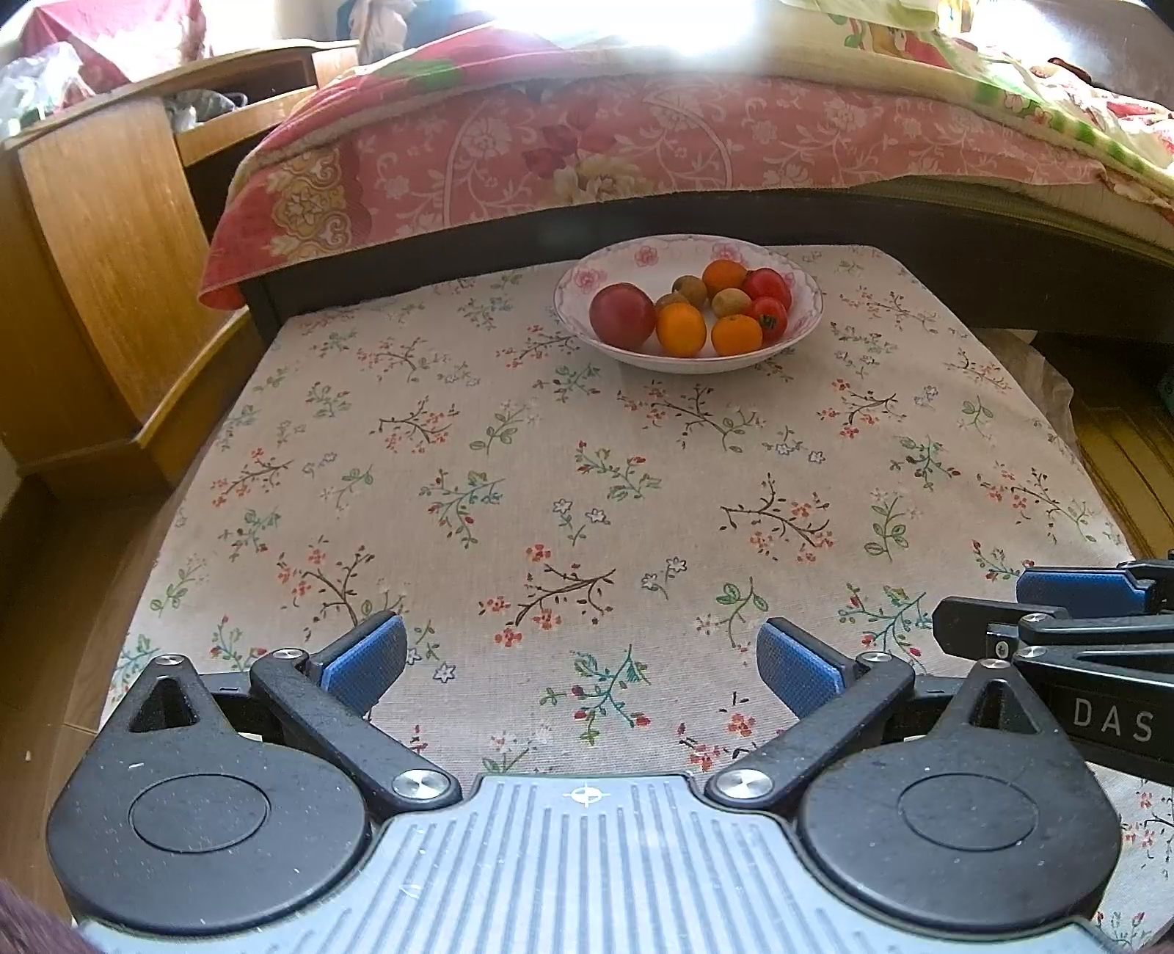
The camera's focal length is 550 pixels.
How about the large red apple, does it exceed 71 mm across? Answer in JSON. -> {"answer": false}
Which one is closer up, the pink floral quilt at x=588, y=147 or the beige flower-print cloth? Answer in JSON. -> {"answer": "beige flower-print cloth"}
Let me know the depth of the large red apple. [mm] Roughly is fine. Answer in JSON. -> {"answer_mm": 321}
